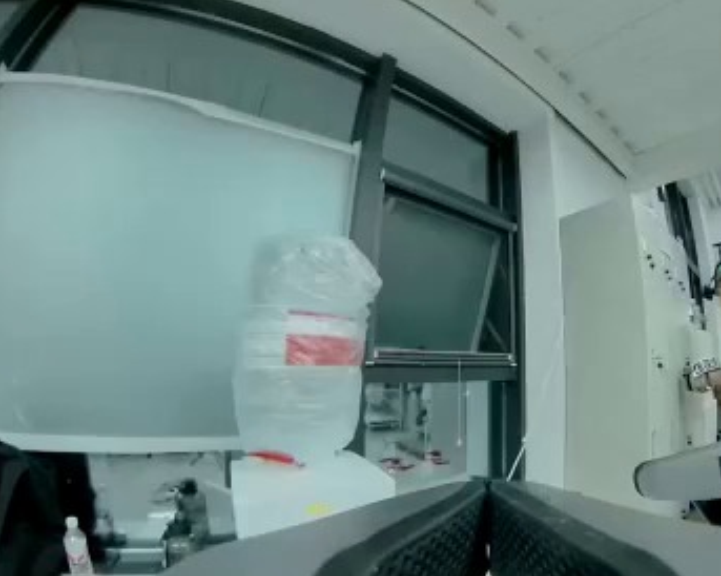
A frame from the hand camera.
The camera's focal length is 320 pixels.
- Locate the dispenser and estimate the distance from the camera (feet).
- x=299, y=474, 2 feet
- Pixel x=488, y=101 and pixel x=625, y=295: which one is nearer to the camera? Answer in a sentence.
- Looking at pixel x=488, y=101 and pixel x=625, y=295, the camera sits closer to pixel x=625, y=295.
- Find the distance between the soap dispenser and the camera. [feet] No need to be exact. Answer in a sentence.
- This photo doesn't show any soap dispenser.
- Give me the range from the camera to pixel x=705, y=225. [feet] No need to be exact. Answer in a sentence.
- From the look of it, pixel x=705, y=225 is 9 feet from the camera.
